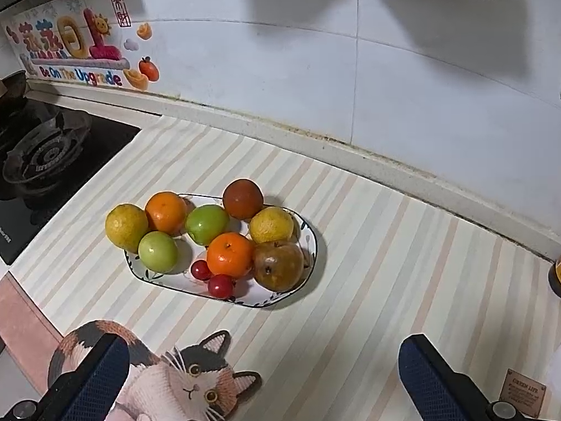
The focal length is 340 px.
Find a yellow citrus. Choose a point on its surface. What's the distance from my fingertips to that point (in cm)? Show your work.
Where the fingertips would meet: at (266, 336), depth ≈ 12.9 cm
Yellow citrus: at (125, 225), depth ≈ 43.4 cm
Ahead = object depth - fingertip depth = 43.4 - 12.9 = 30.5 cm
Right of the fingertips ≈ -18.5 cm
Down from the fingertips ≈ -5.8 cm
Distance = √(ahead² + right² + down²) = √(30.5² + (-18.5)² + (-5.8)²) = 36.1 cm
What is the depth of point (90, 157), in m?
0.660
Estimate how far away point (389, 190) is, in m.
0.522
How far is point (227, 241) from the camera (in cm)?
43.0
